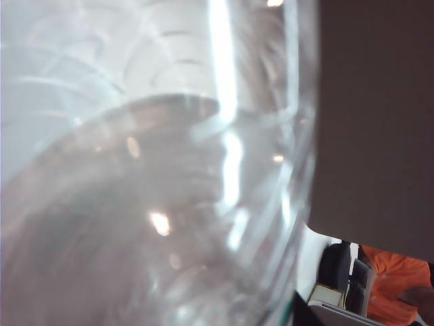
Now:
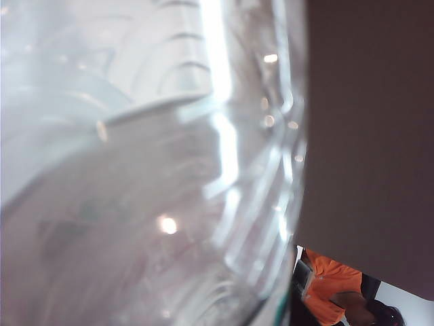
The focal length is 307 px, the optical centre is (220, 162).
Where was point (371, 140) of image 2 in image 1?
[395, 122]
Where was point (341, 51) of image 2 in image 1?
[346, 41]
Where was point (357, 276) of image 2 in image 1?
[424, 269]
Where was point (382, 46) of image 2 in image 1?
[386, 28]
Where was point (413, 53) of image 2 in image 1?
[418, 29]
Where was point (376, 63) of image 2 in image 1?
[383, 45]
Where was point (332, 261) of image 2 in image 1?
[394, 256]
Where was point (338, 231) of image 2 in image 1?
[380, 220]
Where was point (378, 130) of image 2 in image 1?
[399, 111]
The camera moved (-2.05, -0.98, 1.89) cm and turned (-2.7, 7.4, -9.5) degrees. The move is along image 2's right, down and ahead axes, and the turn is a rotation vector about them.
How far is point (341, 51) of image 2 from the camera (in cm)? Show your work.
Same point in image 1: (346, 41)
Lens distortion: small
Without the rotation = (346, 41) rotated by (2.7, -7.4, 9.5) degrees = (322, 49)
Parallax in x = 322 - 341 = -19 px
Pixels from centre = 322 - 220 = 102 px
Depth = (focal length * move right - pixels from centre * move ahead) / parallax = (307 * (-2.05) - 102 * 1.89) / (-19) = (-629.35 - 192.78) / (-19) = -822.13 / (-19) = 43.3 cm
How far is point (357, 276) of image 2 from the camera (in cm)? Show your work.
Same point in image 1: (424, 269)
Lens distortion: small
Without the rotation = (424, 269) rotated by (2.7, -7.4, 9.5) degrees = (351, 273)
Parallax in x = 351 - 357 = -6 px, too small to triangulate
Estimated depth: about 164.2 cm
